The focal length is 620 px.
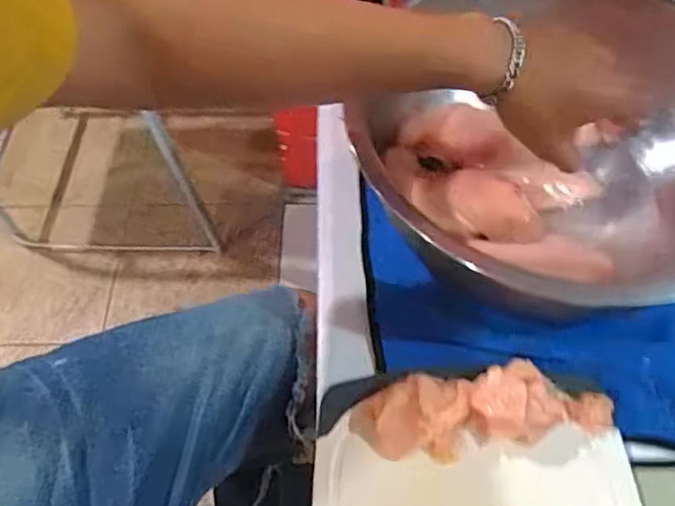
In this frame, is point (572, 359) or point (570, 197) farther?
point (570, 197)

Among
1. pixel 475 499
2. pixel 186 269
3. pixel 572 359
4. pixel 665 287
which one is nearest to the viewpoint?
pixel 665 287

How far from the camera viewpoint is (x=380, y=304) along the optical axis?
0.525 metres

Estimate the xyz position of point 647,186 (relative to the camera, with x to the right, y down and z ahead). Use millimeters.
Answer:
(287, -62, 558)

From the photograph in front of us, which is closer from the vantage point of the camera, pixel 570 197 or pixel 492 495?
pixel 492 495

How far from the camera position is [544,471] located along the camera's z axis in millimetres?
443

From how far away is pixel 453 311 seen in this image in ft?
1.689

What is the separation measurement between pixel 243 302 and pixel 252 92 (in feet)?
0.743

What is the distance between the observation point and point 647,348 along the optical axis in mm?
489

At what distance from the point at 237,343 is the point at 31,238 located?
2.766ft

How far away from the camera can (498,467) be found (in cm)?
44.5

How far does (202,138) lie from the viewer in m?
1.325

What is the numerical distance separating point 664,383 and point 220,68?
41.1 centimetres

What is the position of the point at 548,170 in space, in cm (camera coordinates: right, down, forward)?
(20.1, -7.8, 57.8)

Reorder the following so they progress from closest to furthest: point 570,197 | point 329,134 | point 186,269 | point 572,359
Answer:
point 572,359
point 570,197
point 329,134
point 186,269

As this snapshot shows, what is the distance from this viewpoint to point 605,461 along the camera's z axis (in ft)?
1.448

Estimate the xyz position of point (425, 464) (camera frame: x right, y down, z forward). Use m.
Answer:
(0.066, 0.156, 0.449)

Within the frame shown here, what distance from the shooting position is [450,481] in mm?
443

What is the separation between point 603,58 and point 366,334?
0.276 metres

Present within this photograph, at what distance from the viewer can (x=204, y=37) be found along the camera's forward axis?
15.19 inches

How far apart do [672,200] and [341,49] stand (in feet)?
1.274

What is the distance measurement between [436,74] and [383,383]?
232 mm

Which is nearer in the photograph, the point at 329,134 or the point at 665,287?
the point at 665,287
